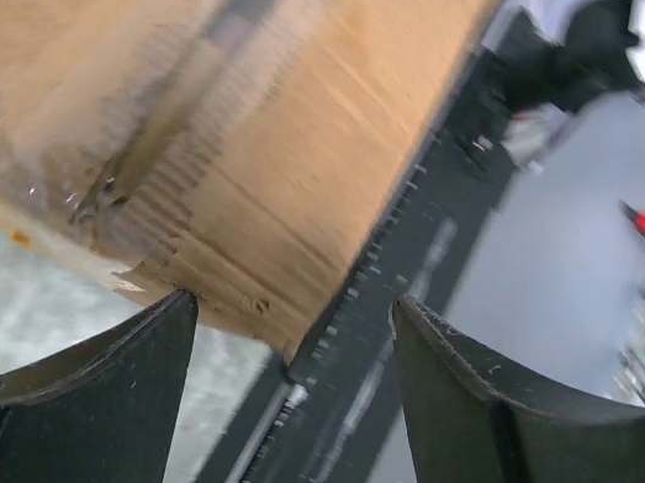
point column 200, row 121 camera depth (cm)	15
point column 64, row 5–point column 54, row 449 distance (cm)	12
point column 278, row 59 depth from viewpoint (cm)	17
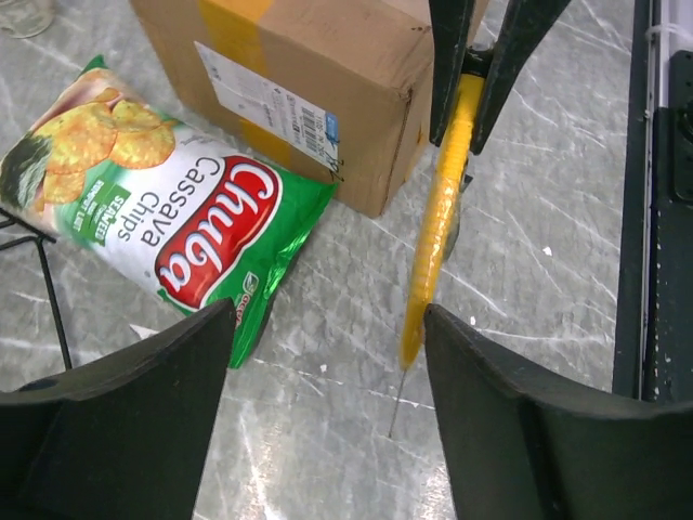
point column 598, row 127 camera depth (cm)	46
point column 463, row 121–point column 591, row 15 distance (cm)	51
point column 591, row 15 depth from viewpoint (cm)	51
